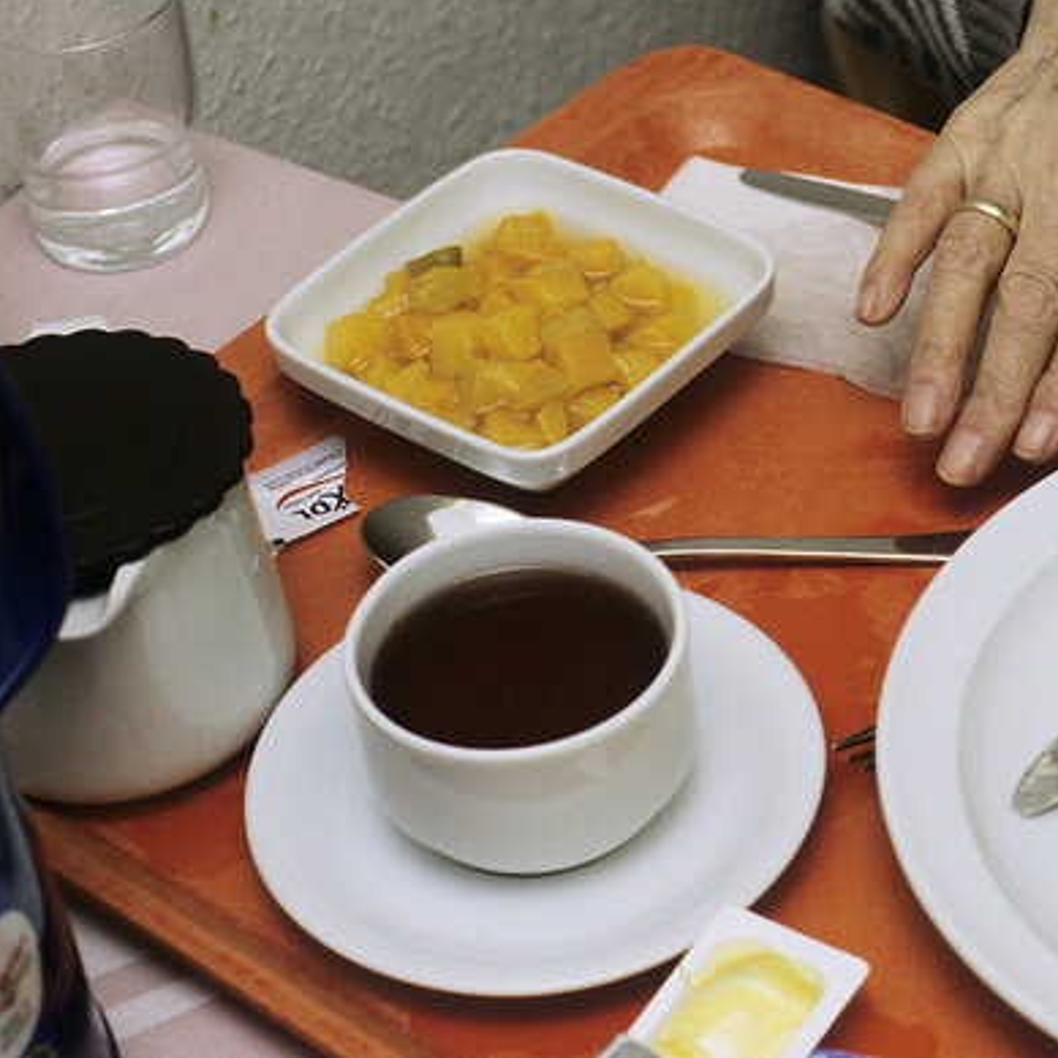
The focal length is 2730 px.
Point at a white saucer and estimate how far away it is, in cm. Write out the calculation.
Position in the image: (553, 909)
Edge pixels: (270, 882), (820, 790)
Size in the image = sqrt((820 - 270)**2 + (882 - 790)**2) = 558 px
Real size ~ 12.5 cm
Depth = focal length * real size / size in the image = 2730 * 12.5 / 558 = 61.2 cm
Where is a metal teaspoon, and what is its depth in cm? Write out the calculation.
Position in the image: (471, 512)
Edge pixels: (363, 523), (950, 556)
Size in the image = sqrt((950 - 363)**2 + (556 - 523)**2) = 588 px
Real size ~ 15.1 cm
Depth = focal length * real size / size in the image = 2730 * 15.1 / 588 = 70.1 cm
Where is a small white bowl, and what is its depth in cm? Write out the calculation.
Position in the image: (572, 210)
Edge pixels: (267, 330), (768, 265)
Size in the image = sqrt((768 - 267)**2 + (330 - 265)**2) = 505 px
Real size ~ 14.3 cm
Depth = focal length * real size / size in the image = 2730 * 14.3 / 505 = 77.3 cm
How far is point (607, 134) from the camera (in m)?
0.872
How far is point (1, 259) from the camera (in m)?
0.819
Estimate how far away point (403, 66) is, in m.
1.020
